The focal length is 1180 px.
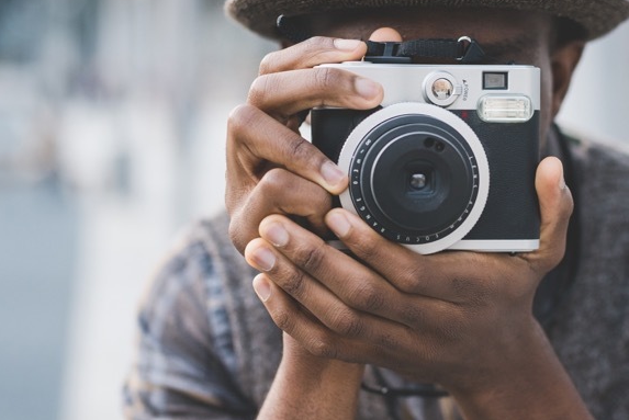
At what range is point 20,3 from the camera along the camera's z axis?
6699 centimetres

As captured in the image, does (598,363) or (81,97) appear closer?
(598,363)

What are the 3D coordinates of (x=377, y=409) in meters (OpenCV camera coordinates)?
(0.09, 0.28, 1.62)

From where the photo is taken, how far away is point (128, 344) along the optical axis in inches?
317

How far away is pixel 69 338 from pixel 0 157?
65.5 feet

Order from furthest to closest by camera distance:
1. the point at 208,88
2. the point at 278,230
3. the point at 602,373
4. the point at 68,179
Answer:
1. the point at 208,88
2. the point at 68,179
3. the point at 602,373
4. the point at 278,230

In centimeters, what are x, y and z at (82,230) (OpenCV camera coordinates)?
(-350, 32, 1842)

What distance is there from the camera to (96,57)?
194 feet

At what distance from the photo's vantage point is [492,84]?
1.34 meters

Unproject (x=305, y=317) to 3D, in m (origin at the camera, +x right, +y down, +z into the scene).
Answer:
(-0.01, 0.12, 1.29)

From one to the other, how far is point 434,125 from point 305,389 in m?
0.35

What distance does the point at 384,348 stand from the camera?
4.10 feet

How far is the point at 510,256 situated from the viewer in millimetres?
1284

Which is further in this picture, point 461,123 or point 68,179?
point 68,179

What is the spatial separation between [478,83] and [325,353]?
1.15 feet

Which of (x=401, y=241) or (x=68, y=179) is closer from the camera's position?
(x=401, y=241)

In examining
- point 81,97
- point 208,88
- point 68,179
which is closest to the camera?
point 68,179

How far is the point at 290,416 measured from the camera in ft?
4.57

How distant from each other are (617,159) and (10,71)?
64436 millimetres

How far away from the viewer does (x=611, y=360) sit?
1615mm

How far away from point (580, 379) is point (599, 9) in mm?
510

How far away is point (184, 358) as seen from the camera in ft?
5.43

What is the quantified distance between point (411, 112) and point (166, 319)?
1.84 ft
